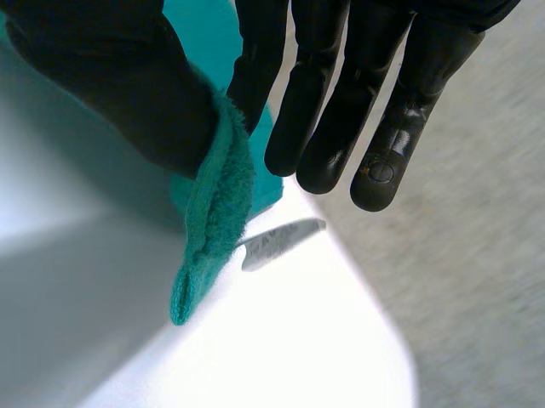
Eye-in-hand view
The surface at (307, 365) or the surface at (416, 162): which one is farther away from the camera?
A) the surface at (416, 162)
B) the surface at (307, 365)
A) the surface at (416, 162)

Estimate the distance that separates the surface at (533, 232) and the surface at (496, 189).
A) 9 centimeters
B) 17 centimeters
A) 9 centimeters

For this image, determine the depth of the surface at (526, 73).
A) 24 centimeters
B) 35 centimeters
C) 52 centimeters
C) 52 centimeters

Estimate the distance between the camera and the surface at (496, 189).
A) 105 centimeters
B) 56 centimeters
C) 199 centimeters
B) 56 centimeters

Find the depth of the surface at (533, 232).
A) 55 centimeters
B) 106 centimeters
A) 55 centimeters

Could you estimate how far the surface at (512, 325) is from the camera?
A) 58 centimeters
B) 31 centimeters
A) 58 centimeters

